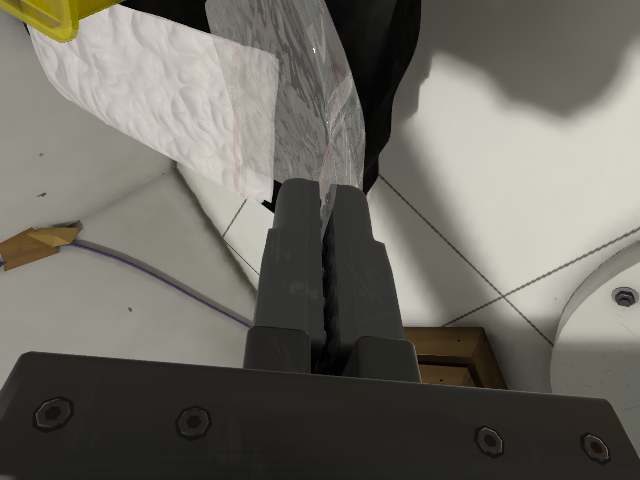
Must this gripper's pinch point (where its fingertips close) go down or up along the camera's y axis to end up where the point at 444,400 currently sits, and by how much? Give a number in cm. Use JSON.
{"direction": "down", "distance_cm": 2.8}

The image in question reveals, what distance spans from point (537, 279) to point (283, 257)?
578mm

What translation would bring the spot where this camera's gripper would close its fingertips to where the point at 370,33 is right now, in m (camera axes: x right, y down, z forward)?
(0.034, -0.128, 0.142)

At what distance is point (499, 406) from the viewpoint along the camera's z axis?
69 millimetres

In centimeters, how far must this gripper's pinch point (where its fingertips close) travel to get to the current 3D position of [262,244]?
73.8

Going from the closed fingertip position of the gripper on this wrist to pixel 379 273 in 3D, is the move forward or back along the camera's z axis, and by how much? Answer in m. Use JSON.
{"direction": "back", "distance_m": 0.036}

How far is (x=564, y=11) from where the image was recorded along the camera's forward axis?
417 mm

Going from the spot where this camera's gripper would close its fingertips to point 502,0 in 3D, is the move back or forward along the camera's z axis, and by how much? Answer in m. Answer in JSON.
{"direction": "forward", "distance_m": 0.307}

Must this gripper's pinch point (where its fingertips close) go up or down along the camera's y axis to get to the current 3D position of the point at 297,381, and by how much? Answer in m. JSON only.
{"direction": "down", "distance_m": 0.024}

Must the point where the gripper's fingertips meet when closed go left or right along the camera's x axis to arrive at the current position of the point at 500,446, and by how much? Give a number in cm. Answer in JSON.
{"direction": "right", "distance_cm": 2.9}

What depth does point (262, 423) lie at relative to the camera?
0.198 feet

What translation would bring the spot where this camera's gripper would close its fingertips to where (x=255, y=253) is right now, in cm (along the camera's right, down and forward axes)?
(-13.0, 3.0, 75.7)

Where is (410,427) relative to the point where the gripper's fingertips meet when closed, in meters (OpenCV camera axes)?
(0.016, 0.030, -0.067)

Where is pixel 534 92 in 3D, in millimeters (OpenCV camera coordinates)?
(232, -159, 467)

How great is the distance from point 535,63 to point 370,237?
1.470 ft

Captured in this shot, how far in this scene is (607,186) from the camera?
47.9 centimetres

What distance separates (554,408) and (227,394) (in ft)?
0.174

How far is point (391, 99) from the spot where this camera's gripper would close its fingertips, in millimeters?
261

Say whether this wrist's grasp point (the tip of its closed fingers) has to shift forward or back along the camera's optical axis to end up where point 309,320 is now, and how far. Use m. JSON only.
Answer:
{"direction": "back", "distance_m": 0.048}

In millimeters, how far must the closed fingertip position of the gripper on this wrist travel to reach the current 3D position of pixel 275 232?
33
